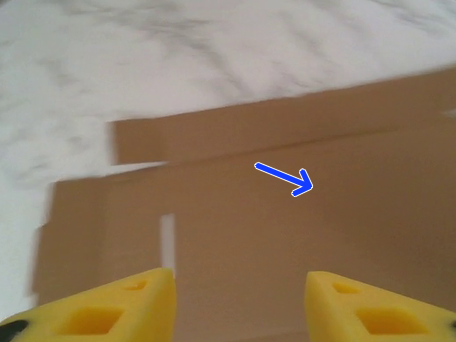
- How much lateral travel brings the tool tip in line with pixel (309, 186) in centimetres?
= 6.1 to the right
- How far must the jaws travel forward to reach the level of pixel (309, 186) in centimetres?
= 20.1
